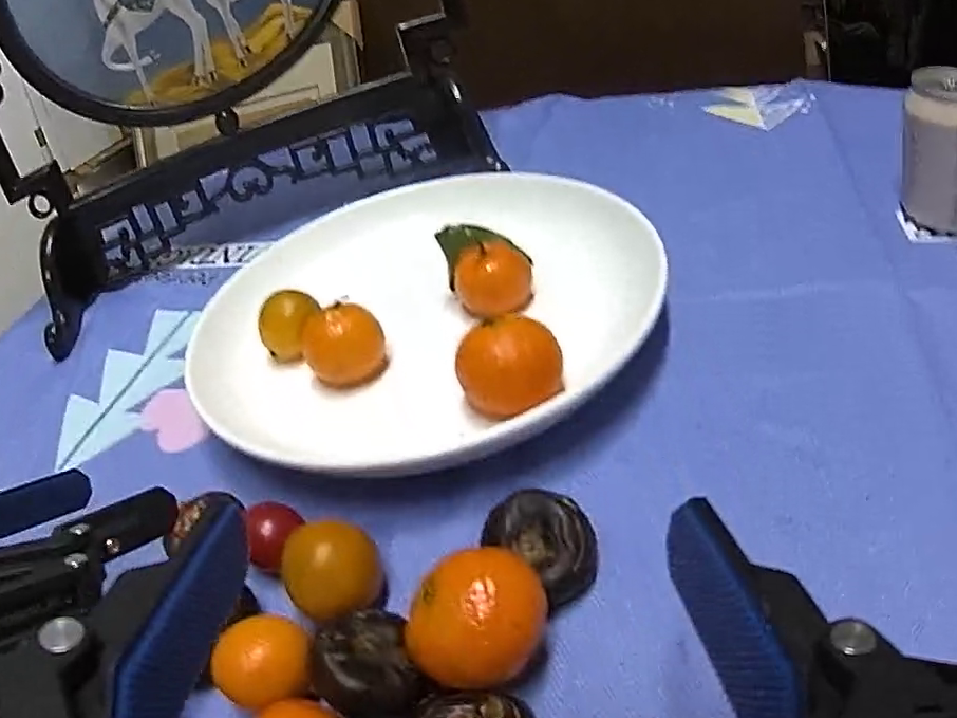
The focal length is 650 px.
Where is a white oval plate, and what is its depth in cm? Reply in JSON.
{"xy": [625, 253], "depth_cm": 33.4}
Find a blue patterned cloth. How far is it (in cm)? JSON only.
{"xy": [932, 464], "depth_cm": 20.0}
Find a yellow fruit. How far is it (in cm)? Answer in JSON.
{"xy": [332, 567], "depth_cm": 20.7}
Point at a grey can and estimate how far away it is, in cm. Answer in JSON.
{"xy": [950, 152], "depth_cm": 27.9}
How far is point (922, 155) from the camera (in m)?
0.297
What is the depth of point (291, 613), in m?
0.227
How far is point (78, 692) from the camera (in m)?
0.063
